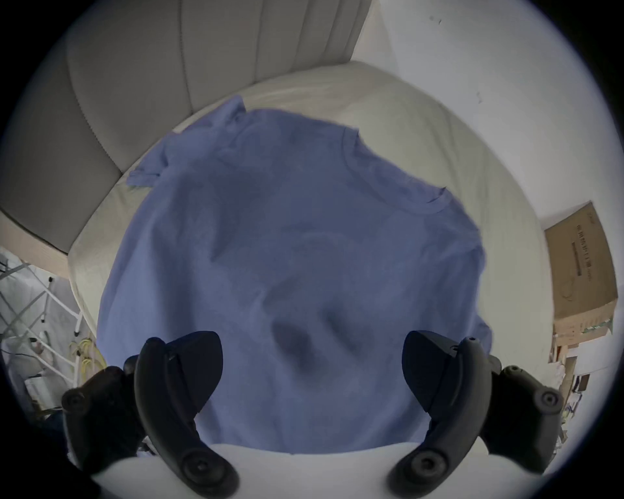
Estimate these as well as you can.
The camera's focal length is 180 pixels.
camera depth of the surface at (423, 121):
33.9 cm
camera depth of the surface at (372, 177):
21.9 cm
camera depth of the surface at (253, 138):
20.9 cm
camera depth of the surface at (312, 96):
27.8 cm
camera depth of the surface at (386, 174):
22.6 cm
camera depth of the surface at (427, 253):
19.7 cm
